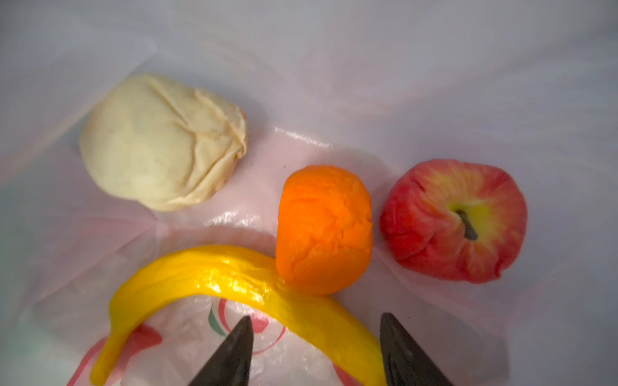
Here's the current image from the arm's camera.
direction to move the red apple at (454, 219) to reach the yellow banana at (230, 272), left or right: left
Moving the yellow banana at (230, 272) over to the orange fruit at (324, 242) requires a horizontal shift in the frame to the right.
